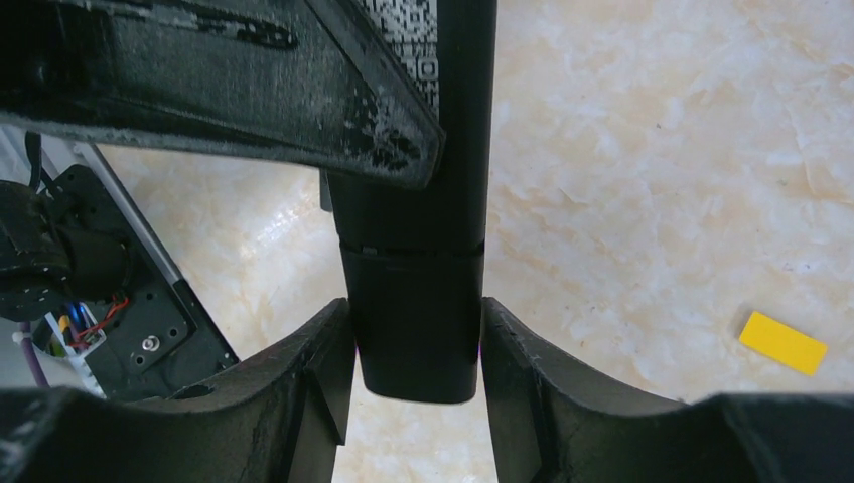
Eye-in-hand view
Along the tool axis, the yellow block seen at 769,337 sits beyond the tool tip by 69 millimeters.
The horizontal offset in the image from the tool tip to the yellow block seen at 769,337 is 253 millimeters to the right.
